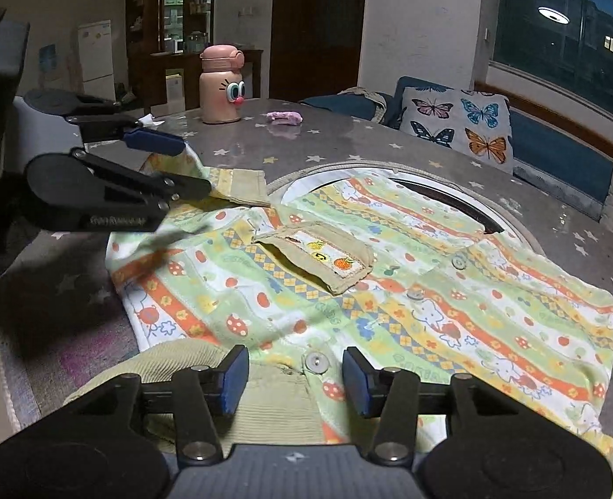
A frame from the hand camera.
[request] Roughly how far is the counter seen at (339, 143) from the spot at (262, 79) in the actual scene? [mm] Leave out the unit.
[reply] 2542
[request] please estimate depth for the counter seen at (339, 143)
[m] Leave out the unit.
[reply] 0.499
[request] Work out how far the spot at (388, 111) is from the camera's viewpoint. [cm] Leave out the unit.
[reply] 177.0
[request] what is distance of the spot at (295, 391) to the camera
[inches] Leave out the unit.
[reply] 5.4
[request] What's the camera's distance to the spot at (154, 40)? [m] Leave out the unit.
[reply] 3.490
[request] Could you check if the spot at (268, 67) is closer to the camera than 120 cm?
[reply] No.
